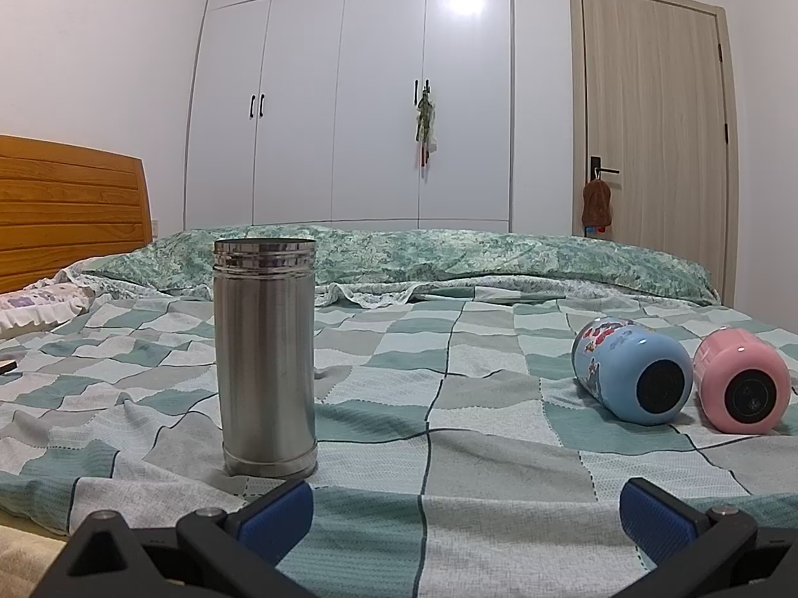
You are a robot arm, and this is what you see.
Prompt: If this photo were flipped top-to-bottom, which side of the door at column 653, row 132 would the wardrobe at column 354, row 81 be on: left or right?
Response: left

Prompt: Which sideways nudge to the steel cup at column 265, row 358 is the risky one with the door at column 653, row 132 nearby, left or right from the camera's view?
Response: right

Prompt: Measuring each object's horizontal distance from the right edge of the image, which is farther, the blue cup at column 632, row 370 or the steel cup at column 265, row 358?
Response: the steel cup

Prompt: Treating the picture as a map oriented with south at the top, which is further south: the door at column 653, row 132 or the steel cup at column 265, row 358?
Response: the door

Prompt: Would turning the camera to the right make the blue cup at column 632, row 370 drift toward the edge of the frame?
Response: no

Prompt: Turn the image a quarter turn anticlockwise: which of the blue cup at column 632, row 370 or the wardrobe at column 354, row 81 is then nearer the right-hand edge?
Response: the blue cup

